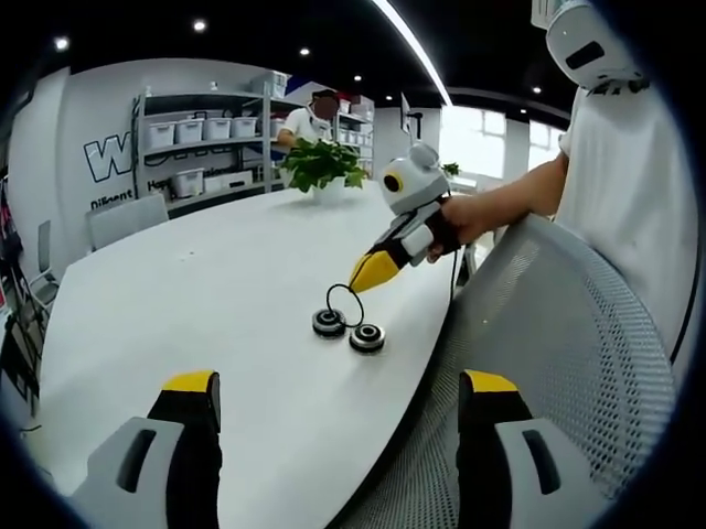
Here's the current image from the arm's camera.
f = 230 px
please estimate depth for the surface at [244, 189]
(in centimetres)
Roughly 228.7 centimetres
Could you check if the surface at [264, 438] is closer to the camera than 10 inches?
Yep
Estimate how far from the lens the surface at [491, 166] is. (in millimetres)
Roughly 4374 millimetres
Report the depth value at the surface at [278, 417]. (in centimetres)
Roughly 18.3 centimetres
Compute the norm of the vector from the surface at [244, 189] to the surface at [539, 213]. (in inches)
Roughly 103.0 inches
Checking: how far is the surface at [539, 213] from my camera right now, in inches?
Roughly 9.5 inches
